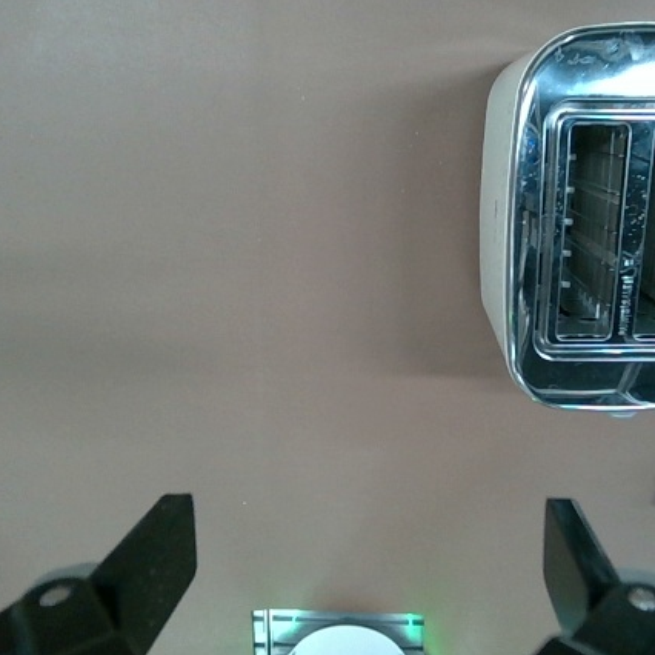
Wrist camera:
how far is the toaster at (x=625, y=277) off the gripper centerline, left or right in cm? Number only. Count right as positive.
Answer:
14.7
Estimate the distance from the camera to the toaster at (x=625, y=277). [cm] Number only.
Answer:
38.0
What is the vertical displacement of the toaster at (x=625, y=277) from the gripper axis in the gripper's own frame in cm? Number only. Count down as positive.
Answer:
-4.5
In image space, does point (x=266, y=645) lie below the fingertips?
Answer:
yes
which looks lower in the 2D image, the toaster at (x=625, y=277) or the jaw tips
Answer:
the jaw tips
